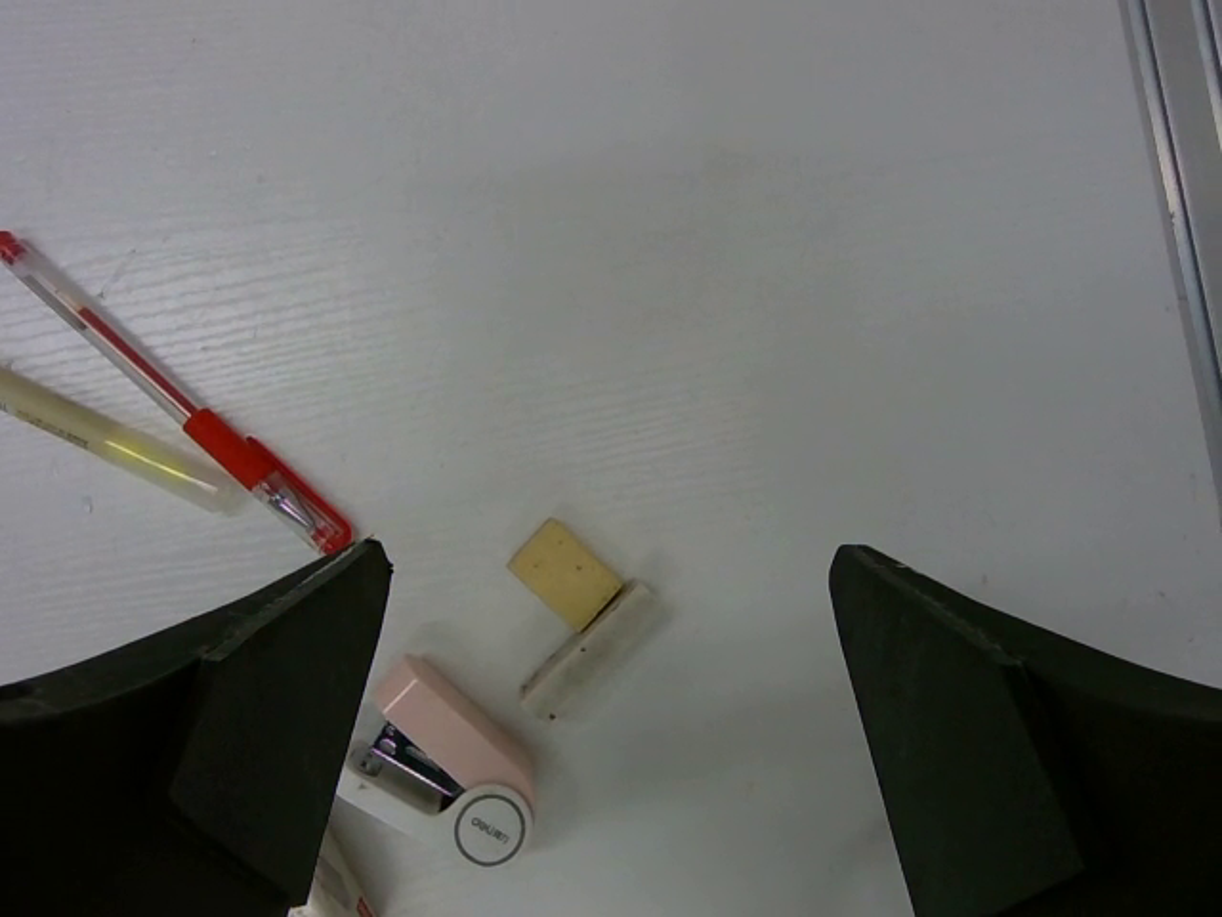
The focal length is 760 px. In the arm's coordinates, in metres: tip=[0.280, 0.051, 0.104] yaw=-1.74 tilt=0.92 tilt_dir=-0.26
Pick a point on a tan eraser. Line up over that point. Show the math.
Tan eraser: pixel (554, 564)
Going straight down, the gripper lands at: (571, 538)
Error right in the picture: about -0.006 m
Error up in the picture: about -0.008 m
Picture right, in the arm's axes = (cos(yaw), sin(yaw)) = (cos(-1.74), sin(-1.74)) = (-0.168, -0.986)
Picture up, in the arm's axes = (-sin(yaw), cos(yaw)) = (0.986, -0.168)
Move = error right * picture right + error up * picture up = -0.006 * (-0.168, -0.986) + (-0.008) * (0.986, -0.168) = (-0.007, 0.007) m
Target = tip + move = (0.280, 0.051) + (-0.007, 0.007) = (0.273, 0.058) m
Distance to move = sqrt((-0.007)^2 + 0.007^2) = 0.010 m
Lined up before the move (within 0.02 m)? 0.010 < 0.02, so yes
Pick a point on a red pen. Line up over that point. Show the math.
Red pen: pixel (243, 457)
Going straight down, the gripper lands at: (571, 538)
Error right in the picture: about -0.103 m
Error up in the picture: about 0.026 m
Picture right, in the arm's axes = (cos(yaw), sin(yaw)) = (cos(-1.74), sin(-1.74)) = (-0.168, -0.986)
Picture up, in the arm's axes = (-sin(yaw), cos(yaw)) = (0.986, -0.168)
Move = error right * picture right + error up * picture up = -0.103 * (-0.168, -0.986) + 0.026 * (0.986, -0.168) = (0.043, 0.097) m
Target = tip + move = (0.280, 0.051) + (0.043, 0.097) = (0.323, 0.148) m
Distance to move = sqrt(0.043^2 + 0.097^2) = 0.106 m
Lined up before the move (within 0.02 m)? 0.106 >= 0.02, so no
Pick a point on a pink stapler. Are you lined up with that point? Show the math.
Pink stapler: pixel (443, 774)
Going straight down, the gripper lands at: (571, 538)
Error right in the picture: about -0.039 m
Error up in the picture: about -0.070 m
Picture right, in the arm's axes = (cos(yaw), sin(yaw)) = (cos(-1.74), sin(-1.74)) = (-0.168, -0.986)
Picture up, in the arm's axes = (-sin(yaw), cos(yaw)) = (0.986, -0.168)
Move = error right * picture right + error up * picture up = -0.039 * (-0.168, -0.986) + (-0.070) * (0.986, -0.168) = (-0.062, 0.050) m
Target = tip + move = (0.280, 0.051) + (-0.062, 0.050) = (0.218, 0.101) m
Distance to move = sqrt((-0.062)^2 + 0.050^2) = 0.080 m
Lined up (within 0.02 m)? 0.080 >= 0.02, so no
